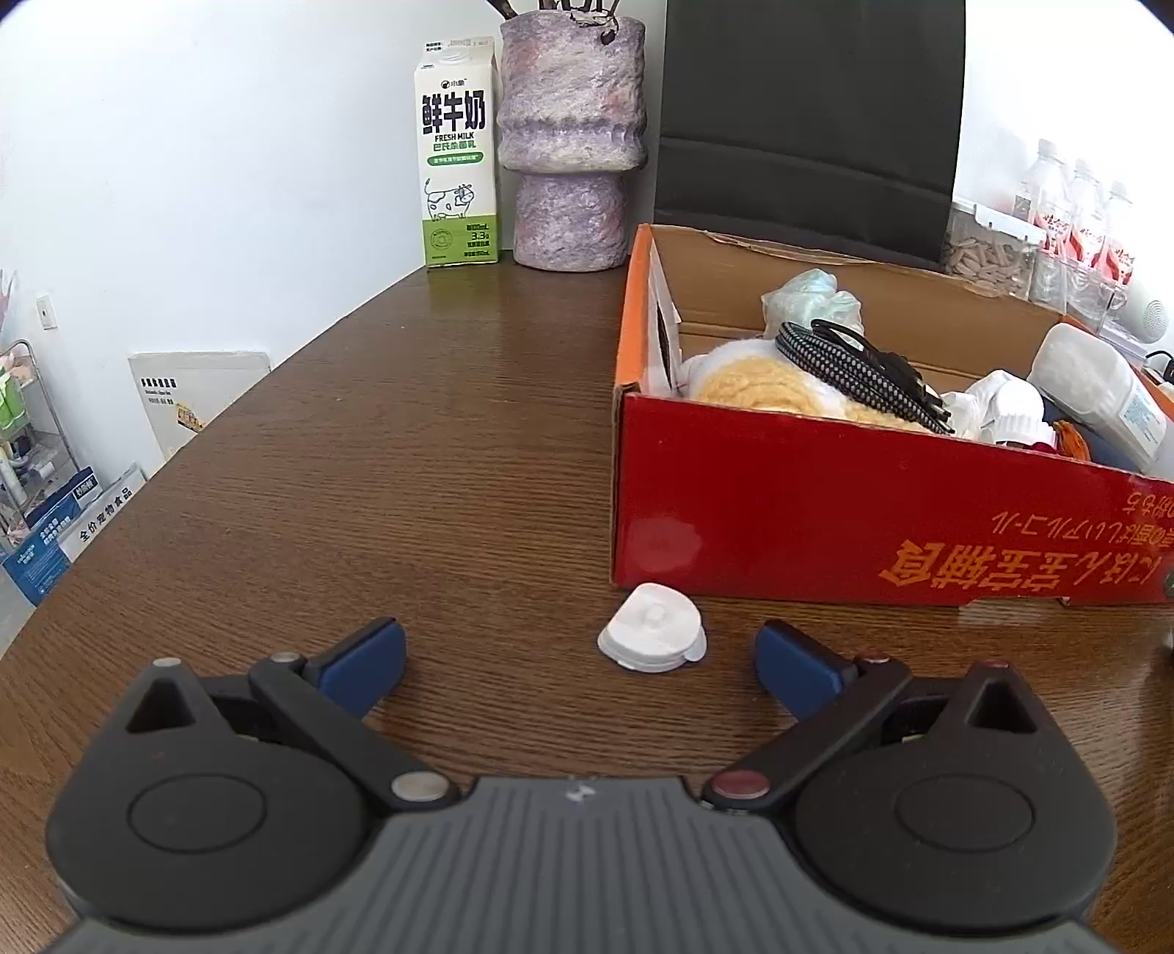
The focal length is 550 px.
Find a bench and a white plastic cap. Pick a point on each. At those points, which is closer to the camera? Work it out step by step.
Bench: at (412, 456), depth ≈ 23.8 cm
White plastic cap: at (651, 637), depth ≈ 14.9 cm
Compare the depths: 14.9 < 23.8
Closer: white plastic cap
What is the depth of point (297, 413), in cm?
27.2
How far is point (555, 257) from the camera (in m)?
0.46
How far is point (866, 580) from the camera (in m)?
0.16
